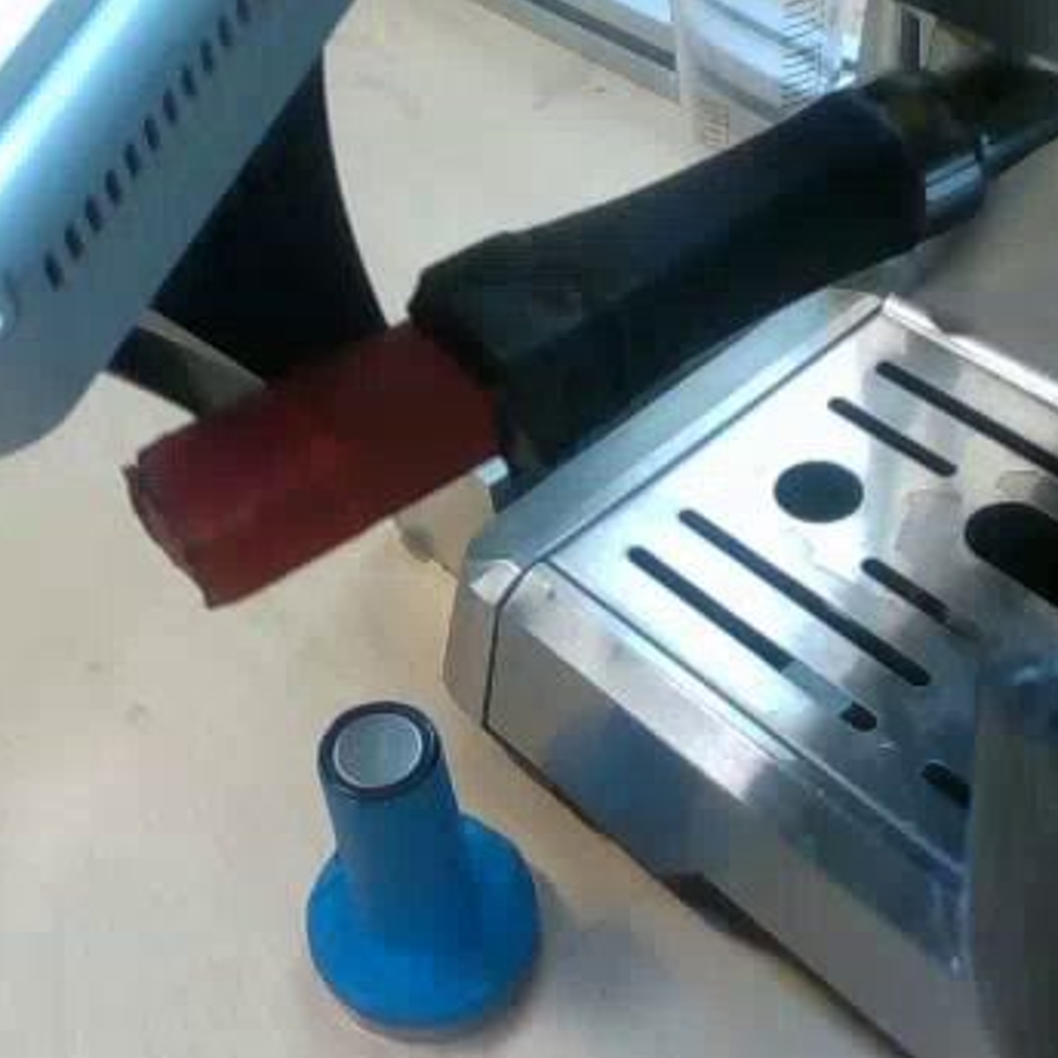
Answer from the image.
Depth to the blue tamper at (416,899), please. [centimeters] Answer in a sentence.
Relative to the camera, the blue tamper at (416,899) sits at a depth of 38.2 centimeters.
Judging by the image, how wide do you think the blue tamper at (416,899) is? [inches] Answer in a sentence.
Side to side, the width of the blue tamper at (416,899) is about 1.8 inches.
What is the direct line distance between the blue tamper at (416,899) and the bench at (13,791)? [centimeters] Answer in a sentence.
The blue tamper at (416,899) and the bench at (13,791) are 12.6 centimeters apart.
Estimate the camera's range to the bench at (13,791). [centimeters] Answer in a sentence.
Relative to the camera, the bench at (13,791) sits at a depth of 46.5 centimeters.
